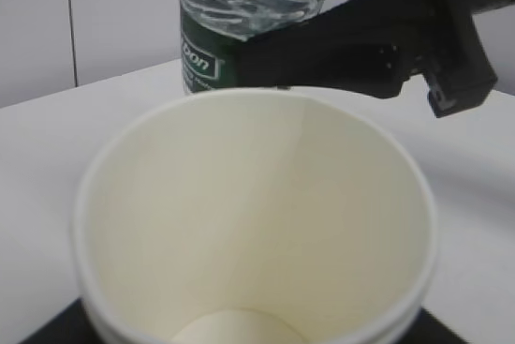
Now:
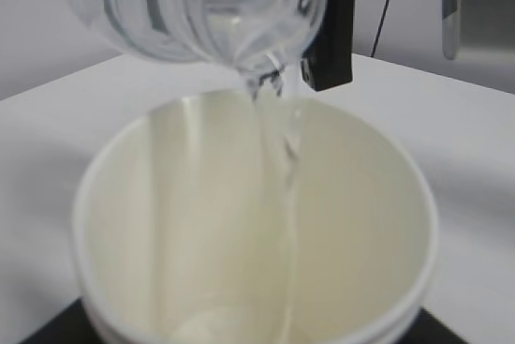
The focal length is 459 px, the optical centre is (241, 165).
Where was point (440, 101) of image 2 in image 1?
[510, 117]
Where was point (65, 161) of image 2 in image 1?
hidden
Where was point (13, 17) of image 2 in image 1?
[110, 8]
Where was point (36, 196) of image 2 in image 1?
hidden
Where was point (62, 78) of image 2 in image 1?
[144, 68]
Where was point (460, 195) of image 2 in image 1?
out of view
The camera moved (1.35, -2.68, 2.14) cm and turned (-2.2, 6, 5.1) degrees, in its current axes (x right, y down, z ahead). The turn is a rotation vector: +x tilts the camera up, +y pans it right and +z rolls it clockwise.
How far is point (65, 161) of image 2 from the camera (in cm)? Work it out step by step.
Match in image 1: hidden, so can't triangulate
Depth ≈ 34.7 cm
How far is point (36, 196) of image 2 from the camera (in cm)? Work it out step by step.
Match in image 1: hidden, so can't triangulate
Depth ≈ 30.8 cm
